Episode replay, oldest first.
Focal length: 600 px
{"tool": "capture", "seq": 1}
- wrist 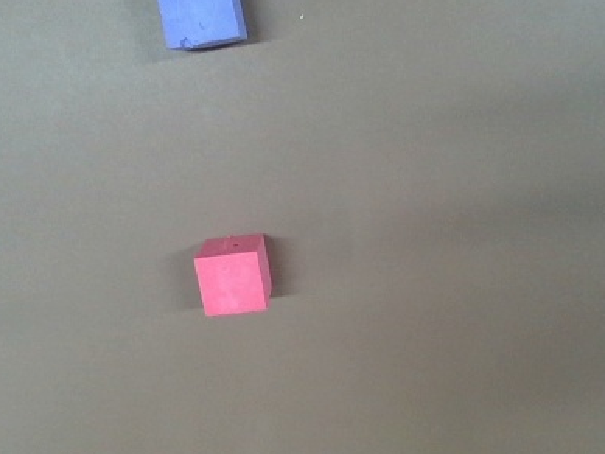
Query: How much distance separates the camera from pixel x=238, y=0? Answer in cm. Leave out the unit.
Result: 52.6
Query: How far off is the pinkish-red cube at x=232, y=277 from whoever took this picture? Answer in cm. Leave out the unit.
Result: 56.2
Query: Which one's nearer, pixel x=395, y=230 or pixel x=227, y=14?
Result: pixel x=227, y=14
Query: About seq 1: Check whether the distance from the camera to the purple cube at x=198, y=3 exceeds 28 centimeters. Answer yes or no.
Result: Yes
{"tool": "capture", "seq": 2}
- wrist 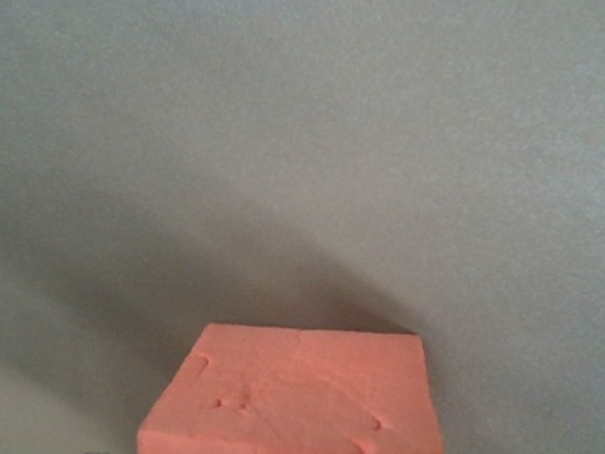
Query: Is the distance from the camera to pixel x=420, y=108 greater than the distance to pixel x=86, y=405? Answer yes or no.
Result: No
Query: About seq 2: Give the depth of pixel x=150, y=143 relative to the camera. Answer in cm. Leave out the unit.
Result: 16.7
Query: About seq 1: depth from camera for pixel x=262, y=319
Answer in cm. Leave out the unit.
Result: 63.5
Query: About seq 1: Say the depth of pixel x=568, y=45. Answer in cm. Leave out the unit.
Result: 55.6
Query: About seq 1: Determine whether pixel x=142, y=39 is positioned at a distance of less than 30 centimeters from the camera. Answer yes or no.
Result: No
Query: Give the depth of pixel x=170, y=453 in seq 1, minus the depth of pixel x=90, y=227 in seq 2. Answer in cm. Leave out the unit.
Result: 50.7
